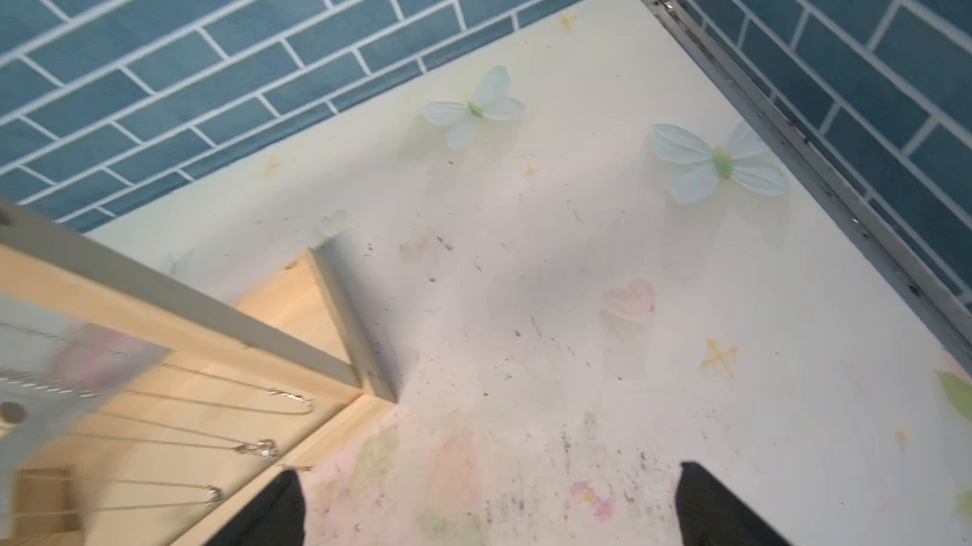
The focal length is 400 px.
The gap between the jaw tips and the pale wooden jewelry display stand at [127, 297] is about 14.9 cm.
